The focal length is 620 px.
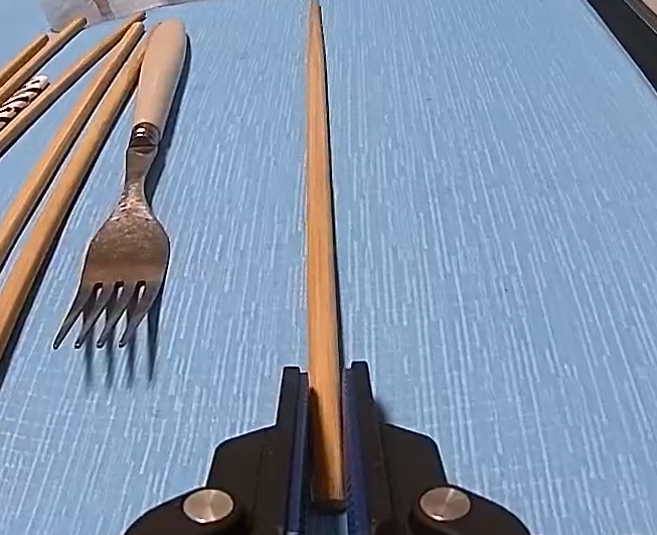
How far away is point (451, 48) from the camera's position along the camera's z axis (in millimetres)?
234

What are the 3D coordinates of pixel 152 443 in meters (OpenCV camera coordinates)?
(-0.039, 0.040, 0.130)

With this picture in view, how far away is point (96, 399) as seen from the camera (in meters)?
0.14

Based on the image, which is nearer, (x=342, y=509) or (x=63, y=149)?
(x=342, y=509)

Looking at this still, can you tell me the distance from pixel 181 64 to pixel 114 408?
0.529 ft

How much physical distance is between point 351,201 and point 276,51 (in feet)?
0.36

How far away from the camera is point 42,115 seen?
0.806ft

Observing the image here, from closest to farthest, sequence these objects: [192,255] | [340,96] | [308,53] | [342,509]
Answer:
[342,509] → [192,255] → [340,96] → [308,53]

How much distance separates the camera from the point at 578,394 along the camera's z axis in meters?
0.13

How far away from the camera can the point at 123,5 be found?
317mm

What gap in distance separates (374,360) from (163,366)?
0.167 ft

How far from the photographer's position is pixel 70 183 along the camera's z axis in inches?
7.75

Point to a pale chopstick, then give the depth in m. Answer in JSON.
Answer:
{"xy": [318, 202], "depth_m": 0.178}

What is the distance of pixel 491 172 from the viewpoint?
180 millimetres

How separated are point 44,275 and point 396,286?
103mm

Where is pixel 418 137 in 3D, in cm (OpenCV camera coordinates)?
(2.9, -4.2, 19.6)

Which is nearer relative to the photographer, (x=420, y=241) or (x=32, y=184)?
(x=420, y=241)

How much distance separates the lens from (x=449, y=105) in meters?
0.21
